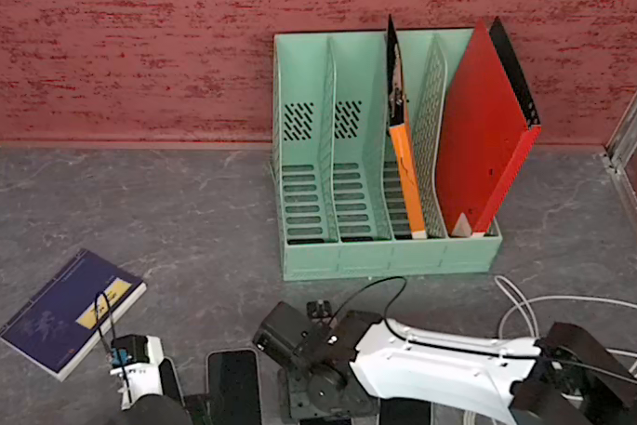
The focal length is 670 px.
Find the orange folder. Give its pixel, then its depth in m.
(395, 81), 0.899 m
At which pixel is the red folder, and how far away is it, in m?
(479, 127), 0.999 m
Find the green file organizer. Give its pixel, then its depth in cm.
(341, 202), 115.4 cm
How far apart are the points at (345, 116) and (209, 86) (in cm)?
24.1
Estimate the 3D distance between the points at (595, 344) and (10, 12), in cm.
94.0
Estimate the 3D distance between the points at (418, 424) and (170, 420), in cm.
43.2
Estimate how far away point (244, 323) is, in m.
1.00
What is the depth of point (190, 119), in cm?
123.2
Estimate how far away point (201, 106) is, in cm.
120.7
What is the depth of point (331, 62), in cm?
102.7
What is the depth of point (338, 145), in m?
1.17
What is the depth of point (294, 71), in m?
1.04
